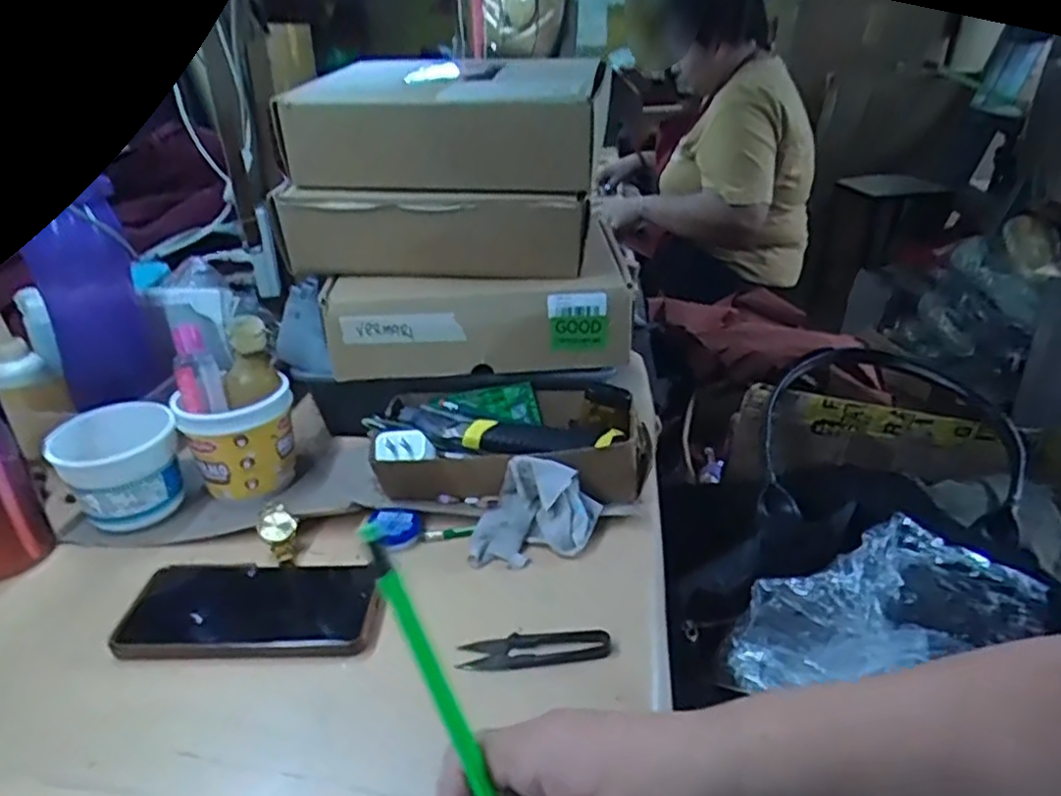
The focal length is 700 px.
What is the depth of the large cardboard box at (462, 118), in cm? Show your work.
Endpoints: (273, 124), (606, 124)
True size ≈ 29.7 cm
Apparent size = 606 - 273 = 333 px
Depth = focal length * true size / apparent size = 700 * 29.7 / 333 = 62.4 cm
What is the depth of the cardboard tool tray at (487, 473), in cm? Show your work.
Endpoints: (386, 496), (654, 415)
True size ≈ 24.0 cm
Apparent size = sqrt((654 - 386)^2 + (496 - 415)^2) = 280 px
Depth = focal length * true size / apparent size = 700 * 24.0 / 280 = 60.0 cm
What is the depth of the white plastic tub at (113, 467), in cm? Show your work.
Endpoints: (42, 454), (178, 454)
True size ≈ 11.2 cm
Apparent size = 178 - 42 = 136 px
Depth = focal length * true size / apparent size = 700 * 11.2 / 136 = 57.6 cm
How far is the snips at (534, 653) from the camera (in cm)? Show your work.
Endpoints: (456, 665), (612, 649)
True size ≈ 10.0 cm
Apparent size = sqrt((612 - 456)^2 + (665 - 649)^2) = 157 px
Depth = focal length * true size / apparent size = 700 * 10.0 / 157 = 44.6 cm
